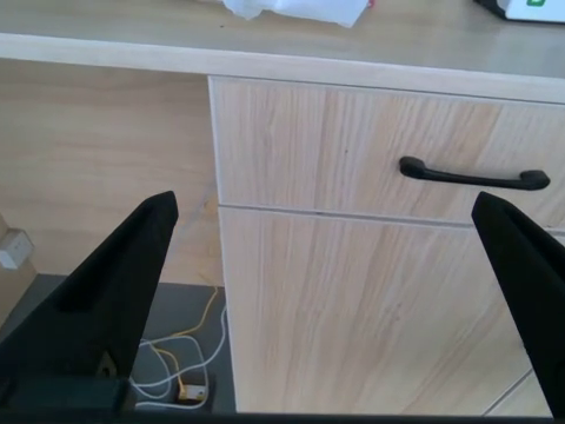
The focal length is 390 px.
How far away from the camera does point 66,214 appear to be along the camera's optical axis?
43.48 inches

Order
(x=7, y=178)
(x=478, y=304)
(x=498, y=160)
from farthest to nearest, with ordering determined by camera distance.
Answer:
(x=7, y=178) > (x=478, y=304) > (x=498, y=160)

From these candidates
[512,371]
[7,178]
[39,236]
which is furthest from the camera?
[39,236]

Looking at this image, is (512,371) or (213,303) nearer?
(512,371)

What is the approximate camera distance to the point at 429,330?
0.49 metres

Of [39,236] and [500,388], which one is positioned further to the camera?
[39,236]

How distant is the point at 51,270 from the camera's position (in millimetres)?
1284

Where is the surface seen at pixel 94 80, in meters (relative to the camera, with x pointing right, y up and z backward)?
(-0.379, 0.266, -0.826)

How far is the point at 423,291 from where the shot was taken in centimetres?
43.3

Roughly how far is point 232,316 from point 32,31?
0.35 m

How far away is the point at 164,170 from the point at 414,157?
0.77 meters

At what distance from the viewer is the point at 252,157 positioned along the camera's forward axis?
0.32m

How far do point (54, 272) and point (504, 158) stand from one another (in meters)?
1.35

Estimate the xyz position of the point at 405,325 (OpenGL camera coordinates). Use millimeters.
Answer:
(152, -141, -481)

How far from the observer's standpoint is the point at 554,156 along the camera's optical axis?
0.997ft

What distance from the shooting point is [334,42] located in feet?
0.96

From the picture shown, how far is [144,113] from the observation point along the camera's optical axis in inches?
34.41

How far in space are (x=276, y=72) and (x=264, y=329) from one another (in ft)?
1.12

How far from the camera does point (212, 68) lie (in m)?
0.28

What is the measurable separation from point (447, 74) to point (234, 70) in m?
0.15

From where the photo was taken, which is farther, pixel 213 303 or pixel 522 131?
pixel 213 303

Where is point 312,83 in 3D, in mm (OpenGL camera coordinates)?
(21, 90, -278)

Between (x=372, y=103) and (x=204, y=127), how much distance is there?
651 mm
